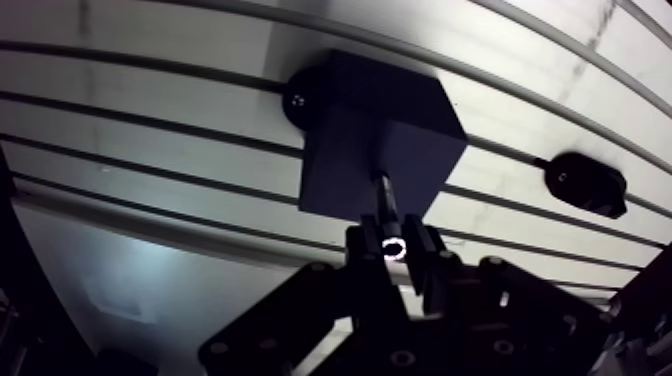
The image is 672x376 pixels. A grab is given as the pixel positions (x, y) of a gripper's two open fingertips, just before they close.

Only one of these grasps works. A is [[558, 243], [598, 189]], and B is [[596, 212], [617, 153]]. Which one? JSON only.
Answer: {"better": "B", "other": "finger_hits_object"}

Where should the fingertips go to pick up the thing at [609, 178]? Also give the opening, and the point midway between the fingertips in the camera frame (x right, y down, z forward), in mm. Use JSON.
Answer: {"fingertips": [[567, 207], [620, 156]], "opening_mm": 71, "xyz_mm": [242, -8, 279]}

